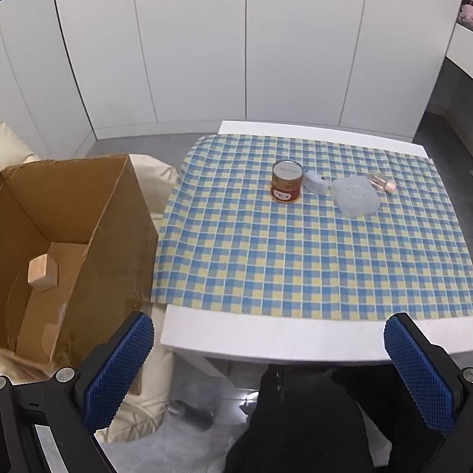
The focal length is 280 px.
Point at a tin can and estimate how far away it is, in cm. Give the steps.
Pixel: (286, 171)
Edges: (285, 202), (288, 159)
Apparent span = √((288 − 285)² + (202 − 159)²) = 43 px
Actual span ≈ 7.7 cm
Depth = focal length × actual span / apparent span = 280 × 7.7 / 43 = 50.1 cm
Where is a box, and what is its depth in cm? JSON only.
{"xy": [81, 212], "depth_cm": 40.7}
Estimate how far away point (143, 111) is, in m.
1.236
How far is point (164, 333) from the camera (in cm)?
36.7
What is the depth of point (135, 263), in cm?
35.7
